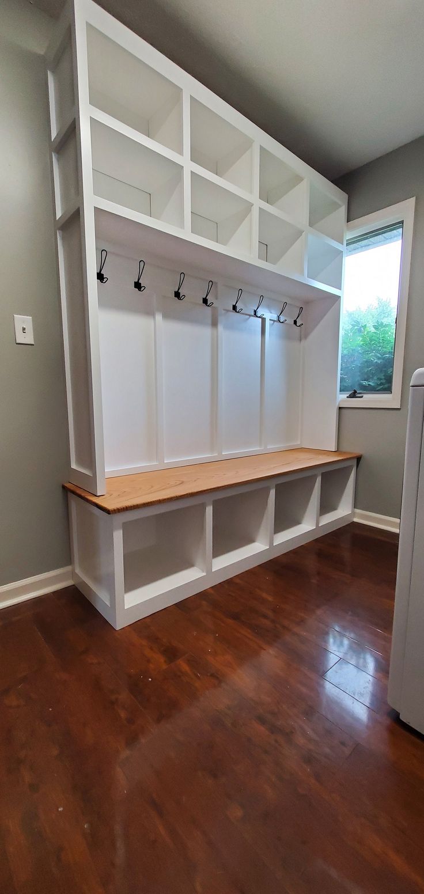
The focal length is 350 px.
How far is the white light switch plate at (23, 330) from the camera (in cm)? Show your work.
Edges: (22, 315), (24, 345)
Physical span: about 12.6 cm
Span in pixels = sqrt((24 - 22)^2 + (345 - 315)^2) = 30 px
Distance = focal length * physical span / span in pixels = 350 * 12.6 / 30 = 147.0 cm
